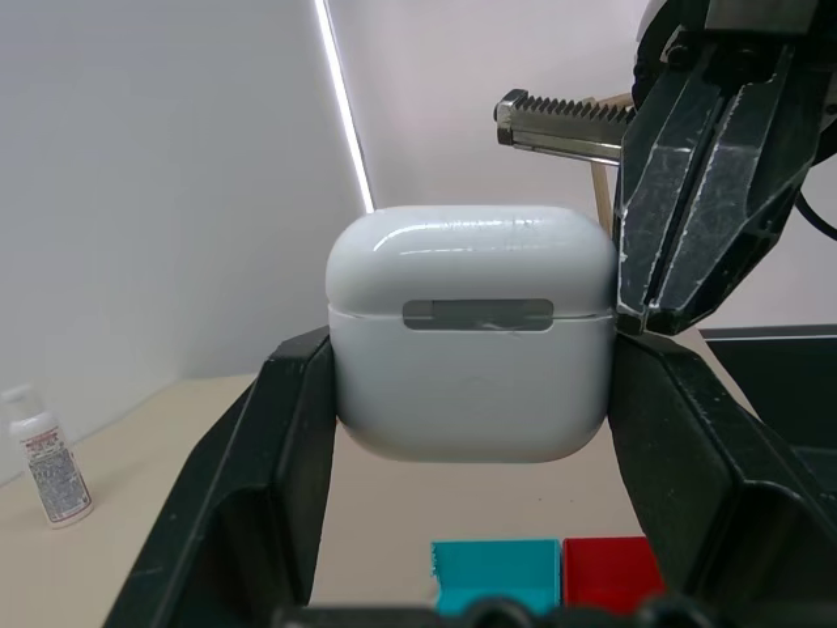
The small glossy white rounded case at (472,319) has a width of 5 centimeters.
